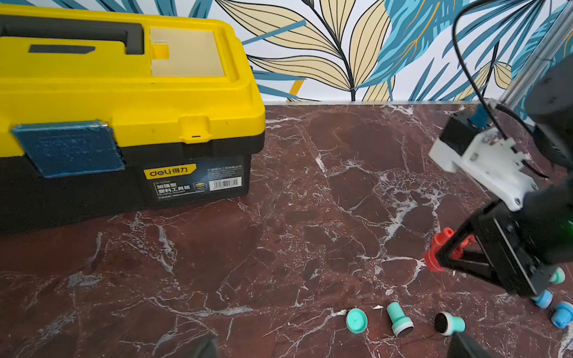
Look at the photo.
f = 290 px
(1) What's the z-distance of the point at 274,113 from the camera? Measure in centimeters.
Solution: 58.7 centimeters
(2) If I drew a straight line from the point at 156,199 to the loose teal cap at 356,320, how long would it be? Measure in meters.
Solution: 0.292 meters
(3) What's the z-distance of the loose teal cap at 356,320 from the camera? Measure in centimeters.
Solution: 34.8 centimeters
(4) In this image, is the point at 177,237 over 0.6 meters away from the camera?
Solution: no
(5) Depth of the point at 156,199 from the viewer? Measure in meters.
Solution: 0.398 meters
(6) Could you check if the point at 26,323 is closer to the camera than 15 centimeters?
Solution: no
